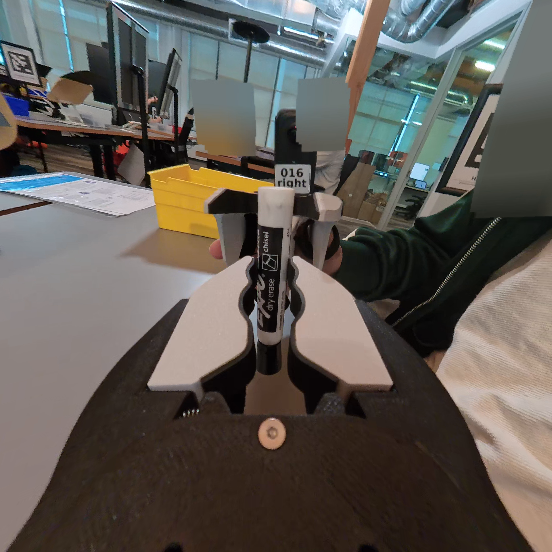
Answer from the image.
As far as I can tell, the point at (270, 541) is 4 cm from the camera.
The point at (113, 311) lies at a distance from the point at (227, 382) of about 24 cm.
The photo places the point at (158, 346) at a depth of 7 cm.
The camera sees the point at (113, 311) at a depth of 25 cm.
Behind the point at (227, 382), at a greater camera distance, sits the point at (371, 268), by 26 cm.
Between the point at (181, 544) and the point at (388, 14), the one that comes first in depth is the point at (181, 544).
